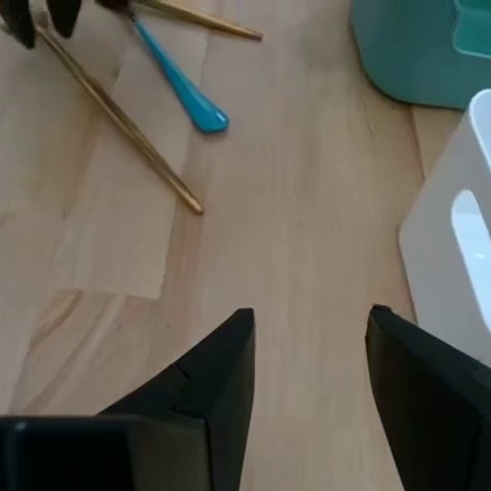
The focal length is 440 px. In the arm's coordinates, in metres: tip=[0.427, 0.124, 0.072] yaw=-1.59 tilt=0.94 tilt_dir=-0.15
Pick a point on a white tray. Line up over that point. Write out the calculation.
White tray: at (482, 259)
Going straight down, the gripper lands at: (263, 402)
Offset right in the picture ≈ 0.117 m
Offset up in the picture ≈ 0.079 m
Picture right, in the arm's axes = (cos(yaw), sin(yaw)) = (cos(-1.59), sin(-1.59)) = (-0.019, -1.000)
Picture up, in the arm's axes = (-sin(yaw), cos(yaw)) = (1.000, -0.019)
Move = offset right × picture right + offset up × picture up = 0.117 × (-0.019, -1.000) + 0.079 × (1.000, -0.019) = (0.077, -0.119) m
New position = tip + move = (0.427, 0.124) + (0.077, -0.119) = (0.504, 0.005) m
Distance to move = √(0.077² + (-0.119)²) = 0.142 m
Lined up before moving (within 0.02 m)? 0.142 ≥ 0.02, so no
